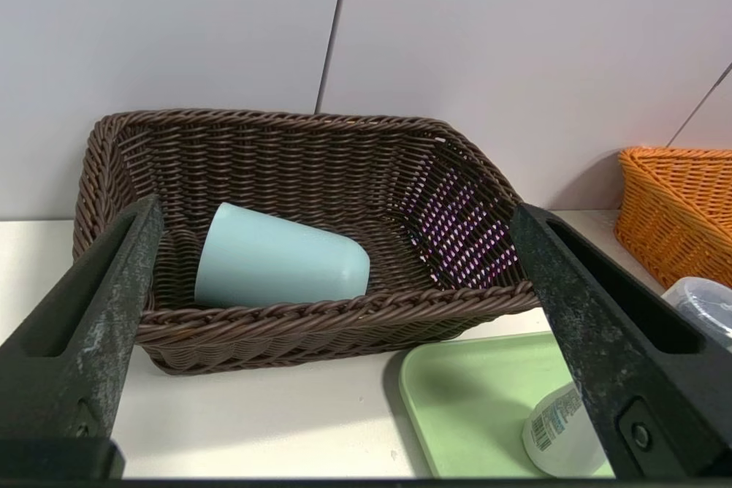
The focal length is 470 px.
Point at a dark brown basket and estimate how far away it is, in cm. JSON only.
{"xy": [385, 180], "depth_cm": 42.9}
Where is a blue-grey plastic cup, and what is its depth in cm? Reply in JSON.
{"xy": [272, 262], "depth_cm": 28.9}
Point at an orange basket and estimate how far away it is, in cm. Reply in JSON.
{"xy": [690, 229], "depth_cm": 41.1}
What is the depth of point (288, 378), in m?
0.32
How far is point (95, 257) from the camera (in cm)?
9.2
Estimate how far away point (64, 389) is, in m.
0.07
